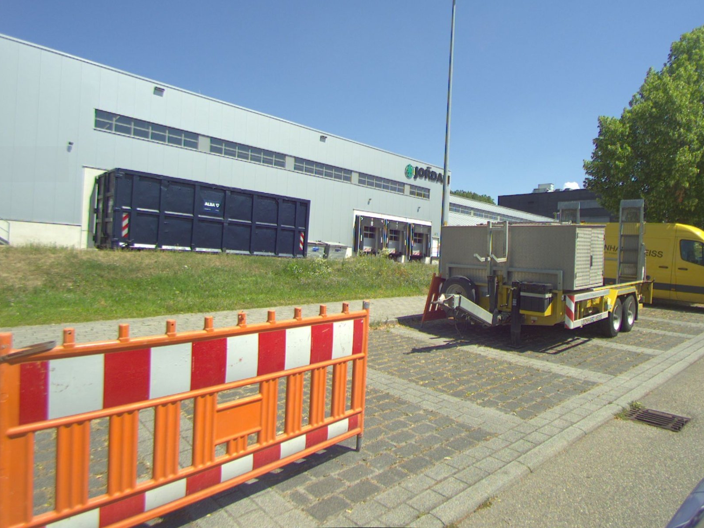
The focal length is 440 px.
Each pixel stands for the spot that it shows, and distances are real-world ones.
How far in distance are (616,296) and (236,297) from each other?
797cm

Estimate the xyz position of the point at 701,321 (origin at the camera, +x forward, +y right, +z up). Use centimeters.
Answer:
(1029, 848, -136)

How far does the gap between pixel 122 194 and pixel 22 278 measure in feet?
14.6

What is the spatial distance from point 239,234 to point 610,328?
39.5ft

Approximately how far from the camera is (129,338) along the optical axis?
246 inches

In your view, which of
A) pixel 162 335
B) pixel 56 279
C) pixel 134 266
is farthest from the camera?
pixel 134 266

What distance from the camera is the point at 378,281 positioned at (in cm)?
1354

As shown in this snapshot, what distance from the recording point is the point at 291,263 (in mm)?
13494

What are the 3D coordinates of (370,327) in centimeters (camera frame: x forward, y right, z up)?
(810, 35, -112)

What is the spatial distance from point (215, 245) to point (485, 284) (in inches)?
412

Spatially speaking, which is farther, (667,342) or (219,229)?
(219,229)

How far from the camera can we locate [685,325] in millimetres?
9457

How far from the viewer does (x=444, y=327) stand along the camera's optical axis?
27.4ft

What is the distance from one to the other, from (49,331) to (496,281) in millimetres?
6932

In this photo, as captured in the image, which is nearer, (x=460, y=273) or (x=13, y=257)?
(x=460, y=273)

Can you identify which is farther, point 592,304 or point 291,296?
point 291,296

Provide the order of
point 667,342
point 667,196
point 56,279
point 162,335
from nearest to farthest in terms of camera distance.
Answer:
1. point 162,335
2. point 667,342
3. point 56,279
4. point 667,196

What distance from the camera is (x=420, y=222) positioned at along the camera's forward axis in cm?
4766

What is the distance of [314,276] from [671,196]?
11.6 metres

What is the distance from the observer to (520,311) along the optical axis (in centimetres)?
707

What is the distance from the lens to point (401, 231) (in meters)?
46.8

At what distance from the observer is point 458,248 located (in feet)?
26.8

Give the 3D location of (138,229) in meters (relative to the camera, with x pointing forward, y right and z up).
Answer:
(13.74, -6.56, 1.04)
